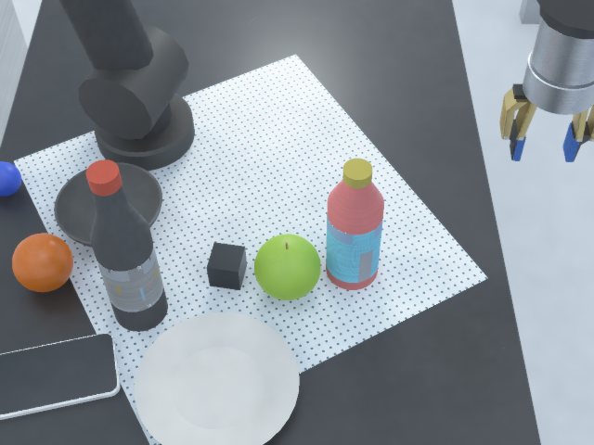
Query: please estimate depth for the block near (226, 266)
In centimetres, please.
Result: 96.2
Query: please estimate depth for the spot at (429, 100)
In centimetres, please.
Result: 117.8
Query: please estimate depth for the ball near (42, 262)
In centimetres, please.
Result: 94.0
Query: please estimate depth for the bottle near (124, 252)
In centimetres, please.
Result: 84.3
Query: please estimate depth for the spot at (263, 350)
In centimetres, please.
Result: 92.4
